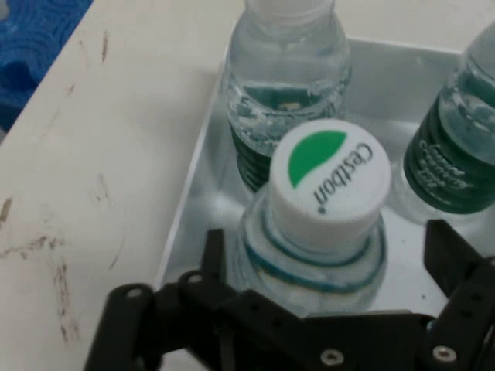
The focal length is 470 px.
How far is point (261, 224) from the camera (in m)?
0.151
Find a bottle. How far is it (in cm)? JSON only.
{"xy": [288, 69], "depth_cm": 18.7}
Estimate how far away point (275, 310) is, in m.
0.111
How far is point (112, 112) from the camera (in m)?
0.353
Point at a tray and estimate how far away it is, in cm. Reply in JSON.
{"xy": [397, 79], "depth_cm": 29.3}
